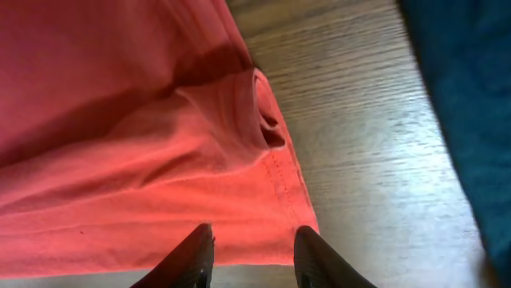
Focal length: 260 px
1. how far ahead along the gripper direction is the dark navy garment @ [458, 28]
The dark navy garment @ [458, 28] is 1.2 inches ahead.
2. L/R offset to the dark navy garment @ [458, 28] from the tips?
Looks like 2.9 inches right.
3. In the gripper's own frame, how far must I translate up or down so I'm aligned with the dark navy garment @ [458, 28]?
The gripper's vertical error to the dark navy garment @ [458, 28], expressed in its own frame, is 2.8 inches up.
